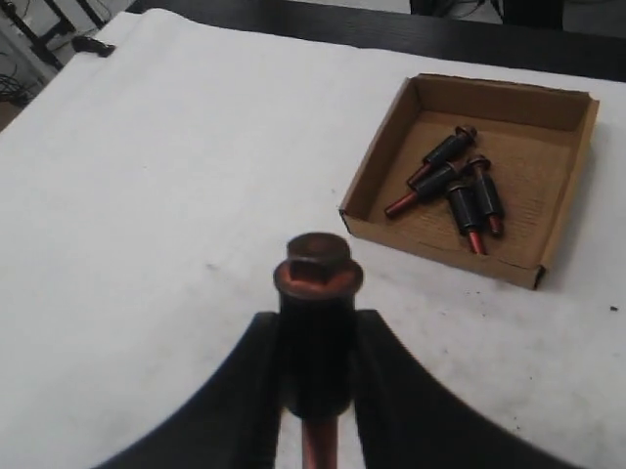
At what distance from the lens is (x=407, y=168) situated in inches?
16.94

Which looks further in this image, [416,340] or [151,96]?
[151,96]

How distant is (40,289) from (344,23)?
43.6 centimetres

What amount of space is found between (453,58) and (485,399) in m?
0.33

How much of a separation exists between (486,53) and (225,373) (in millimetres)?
477

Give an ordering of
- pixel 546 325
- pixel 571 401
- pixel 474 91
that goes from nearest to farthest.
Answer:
pixel 571 401 < pixel 546 325 < pixel 474 91

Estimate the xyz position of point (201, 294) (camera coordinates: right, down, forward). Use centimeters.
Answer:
(-9.9, 7.2, 42.0)

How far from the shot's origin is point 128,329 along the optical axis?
0.42 m

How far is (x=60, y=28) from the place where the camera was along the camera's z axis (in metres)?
2.20

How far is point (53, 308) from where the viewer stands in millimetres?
458

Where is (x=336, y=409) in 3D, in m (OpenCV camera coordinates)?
(0.006, 0.048, 0.116)

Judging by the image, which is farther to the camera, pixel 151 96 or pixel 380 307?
pixel 151 96

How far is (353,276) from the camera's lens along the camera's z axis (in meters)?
0.11

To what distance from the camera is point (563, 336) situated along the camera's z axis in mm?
325

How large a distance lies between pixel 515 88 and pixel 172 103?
378mm

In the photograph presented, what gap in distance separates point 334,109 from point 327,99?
1.9cm

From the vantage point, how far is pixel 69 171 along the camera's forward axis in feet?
1.82

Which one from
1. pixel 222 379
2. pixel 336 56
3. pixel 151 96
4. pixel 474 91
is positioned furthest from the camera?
pixel 151 96

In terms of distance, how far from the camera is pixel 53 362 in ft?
1.40

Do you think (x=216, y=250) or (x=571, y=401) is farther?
(x=216, y=250)

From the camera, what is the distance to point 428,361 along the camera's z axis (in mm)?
340

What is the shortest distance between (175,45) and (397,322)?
0.48 metres

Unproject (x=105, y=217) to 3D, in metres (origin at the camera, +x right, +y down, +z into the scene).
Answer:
(-0.217, 0.004, 0.502)
